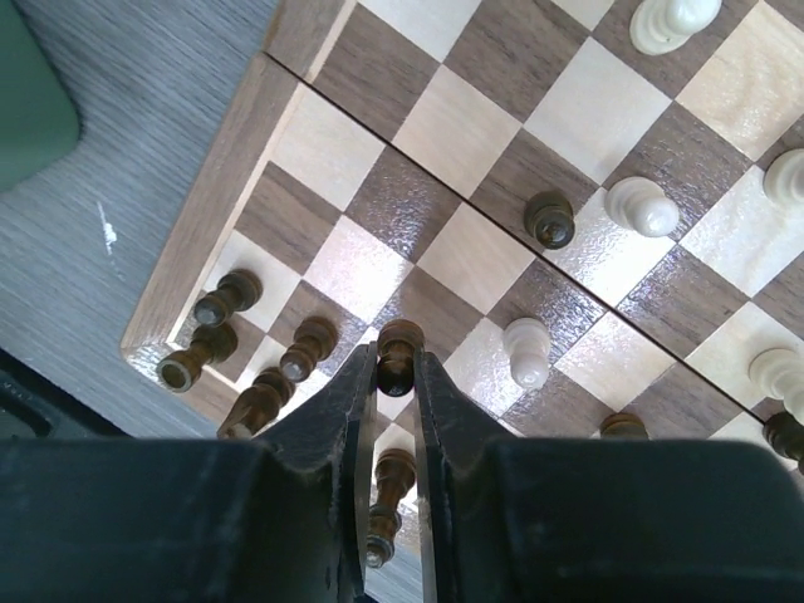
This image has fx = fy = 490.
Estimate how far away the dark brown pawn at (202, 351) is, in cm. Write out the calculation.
Real size ≈ 3.2 cm
Opposite edges: (164, 386), (230, 327)
Size in the image = √((230 − 164)² + (386 − 327)²) = 89 px
Distance = focal length × real size ÷ size in the image = 490 × 3.2 ÷ 89 = 17.6 cm
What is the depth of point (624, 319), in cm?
16.5
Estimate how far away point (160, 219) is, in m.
0.21
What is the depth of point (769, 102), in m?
0.14
